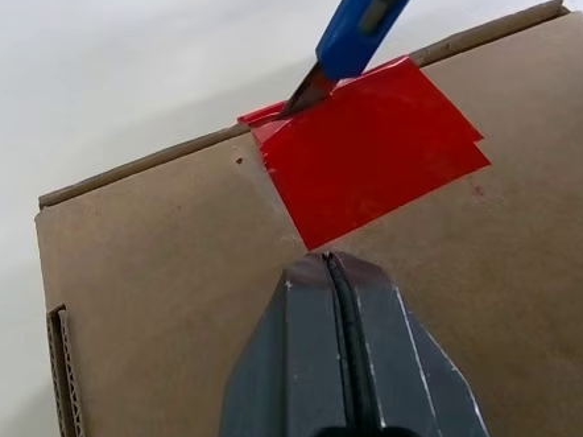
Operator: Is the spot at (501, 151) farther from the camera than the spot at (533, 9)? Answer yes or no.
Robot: No.
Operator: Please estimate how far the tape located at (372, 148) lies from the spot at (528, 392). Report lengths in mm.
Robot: 64 mm.
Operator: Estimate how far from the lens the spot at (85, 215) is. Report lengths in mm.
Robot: 127 mm.
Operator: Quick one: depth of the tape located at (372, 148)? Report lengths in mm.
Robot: 127 mm.
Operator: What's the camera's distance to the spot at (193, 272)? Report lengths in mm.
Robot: 113 mm.
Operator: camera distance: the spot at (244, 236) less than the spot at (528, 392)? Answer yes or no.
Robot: No.
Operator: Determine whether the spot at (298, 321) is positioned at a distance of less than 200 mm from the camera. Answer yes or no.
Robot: Yes.
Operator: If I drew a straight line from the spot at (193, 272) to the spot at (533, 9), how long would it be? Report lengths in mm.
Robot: 117 mm.
